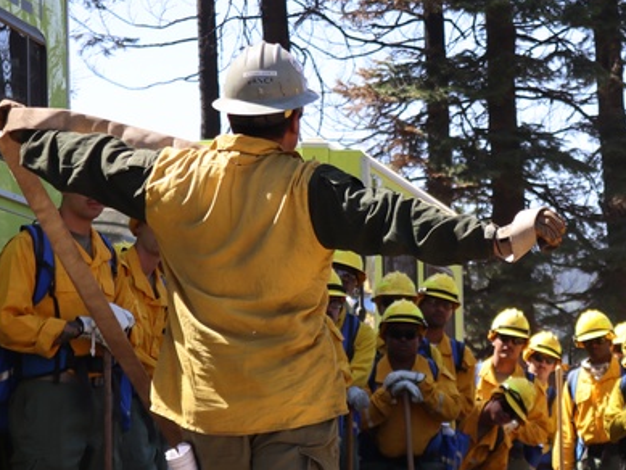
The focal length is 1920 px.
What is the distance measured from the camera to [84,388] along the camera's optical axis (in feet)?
28.7

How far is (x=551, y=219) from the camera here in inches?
226

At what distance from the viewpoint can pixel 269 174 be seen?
631cm

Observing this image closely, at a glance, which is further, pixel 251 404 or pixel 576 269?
pixel 576 269

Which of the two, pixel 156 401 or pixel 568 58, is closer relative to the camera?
pixel 156 401

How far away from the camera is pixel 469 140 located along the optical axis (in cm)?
2481

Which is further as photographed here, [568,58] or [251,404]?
[568,58]

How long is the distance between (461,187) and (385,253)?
18.5 metres

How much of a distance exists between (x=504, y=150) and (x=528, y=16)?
1.73 metres

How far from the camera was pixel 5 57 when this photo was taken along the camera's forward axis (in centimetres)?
1003

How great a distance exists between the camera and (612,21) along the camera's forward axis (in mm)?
24435

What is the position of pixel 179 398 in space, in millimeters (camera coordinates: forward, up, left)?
(6461, -543, 442)

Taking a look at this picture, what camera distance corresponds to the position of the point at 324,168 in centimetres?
631

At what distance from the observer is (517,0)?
24.3 m

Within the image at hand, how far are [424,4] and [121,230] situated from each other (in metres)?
12.0

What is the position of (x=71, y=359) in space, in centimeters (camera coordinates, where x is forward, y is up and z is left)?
(870, -56, 107)

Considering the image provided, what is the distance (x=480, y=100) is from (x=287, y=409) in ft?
61.5

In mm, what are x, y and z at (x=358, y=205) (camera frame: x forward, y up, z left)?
(6144, 95, -144)

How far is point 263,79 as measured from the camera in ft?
21.1

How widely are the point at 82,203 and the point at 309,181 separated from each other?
2681 millimetres

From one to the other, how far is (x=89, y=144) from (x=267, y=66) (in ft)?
2.22
